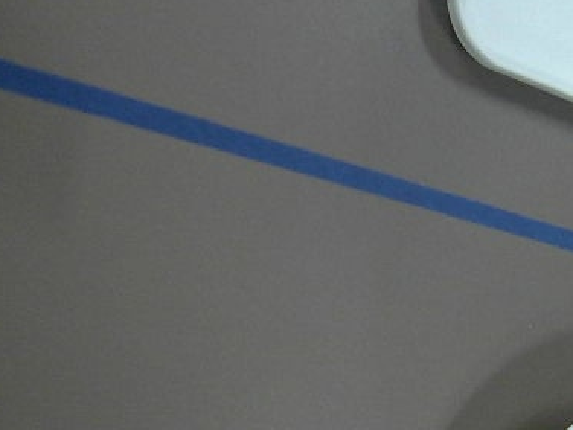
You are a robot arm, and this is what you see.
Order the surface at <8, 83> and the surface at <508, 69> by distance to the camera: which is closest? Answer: surface at <8, 83>
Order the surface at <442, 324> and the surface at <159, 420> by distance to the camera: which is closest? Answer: surface at <159, 420>
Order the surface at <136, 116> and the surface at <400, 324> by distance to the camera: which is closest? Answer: surface at <136, 116>
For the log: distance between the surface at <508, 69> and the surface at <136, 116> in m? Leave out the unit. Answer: 0.167
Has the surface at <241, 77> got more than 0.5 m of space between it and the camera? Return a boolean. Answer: false
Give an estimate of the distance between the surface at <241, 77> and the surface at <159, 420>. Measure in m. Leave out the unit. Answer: 0.138
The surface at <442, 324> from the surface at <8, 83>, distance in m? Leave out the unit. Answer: 0.205
